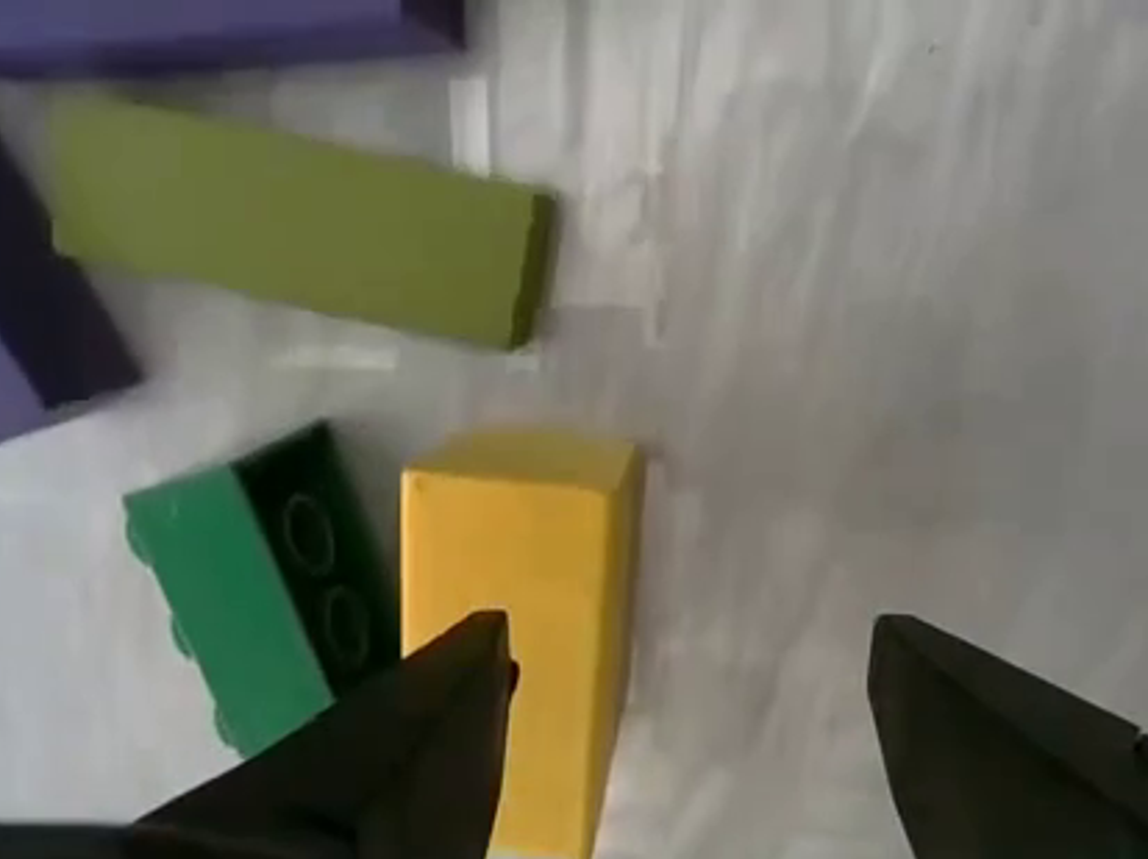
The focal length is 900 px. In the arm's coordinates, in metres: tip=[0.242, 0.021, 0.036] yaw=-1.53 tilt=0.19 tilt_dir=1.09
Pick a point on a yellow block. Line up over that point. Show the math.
Yellow block: pixel (526, 612)
Spot straight below the gripper: (689, 556)
Offset right in the image ≈ -0.021 m
Offset up in the image ≈ 0.001 m
Image right, in the arm's axes = (cos(yaw), sin(yaw)) = (cos(-1.53), sin(-1.53)) = (0.041, -0.999)
Image up, in the arm's axes = (-sin(yaw), cos(yaw)) = (0.999, 0.041)
Move = offset right * image right + offset up * image up = -0.021 * (0.041, -0.999) + 0.001 * (0.999, 0.041) = (0.000, 0.021) m
Goal = tip + move = (0.242, 0.021) + (0.000, 0.021) = (0.242, 0.042) m
Distance to move = sqrt(0.000^2 + 0.021^2) = 0.021 m
Already lined up (within 0.02 m)? 0.021 >= 0.02, so no
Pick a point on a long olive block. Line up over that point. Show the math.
Long olive block: pixel (304, 223)
Spot straight below the gripper: (689, 556)
Offset right in the image ≈ -0.056 m
Offset up in the image ≈ 0.053 m
Image right, in the arm's axes = (cos(yaw), sin(yaw)) = (cos(-1.53), sin(-1.53)) = (0.041, -0.999)
Image up, in the arm's axes = (-sin(yaw), cos(yaw)) = (0.999, 0.041)
Move = offset right * image right + offset up * image up = -0.056 * (0.041, -0.999) + 0.053 * (0.999, 0.041) = (0.051, 0.058) m
Goal = tip + move = (0.242, 0.021) + (0.051, 0.058) = (0.293, 0.079) m
Distance to move = sqrt(0.051^2 + 0.058^2) = 0.077 m
Already lined up (within 0.02 m)? 0.077 >= 0.02, so no
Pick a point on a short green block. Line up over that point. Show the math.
Short green block: pixel (259, 612)
Spot straight below the gripper: (689, 556)
Offset right in the image ≈ -0.061 m
Offset up in the image ≈ -0.002 m
Image right, in the arm's axes = (cos(yaw), sin(yaw)) = (cos(-1.53), sin(-1.53)) = (0.041, -0.999)
Image up, in the arm's axes = (-sin(yaw), cos(yaw)) = (0.999, 0.041)
Move = offset right * image right + offset up * image up = -0.061 * (0.041, -0.999) + (-0.002) * (0.999, 0.041) = (-0.004, 0.061) m
Goal = tip + move = (0.242, 0.021) + (-0.004, 0.061) = (0.238, 0.082) m
Distance to move = sqrt((-0.004)^2 + 0.061^2) = 0.061 m
Already lined up (within 0.02 m)? 0.061 >= 0.02, so no
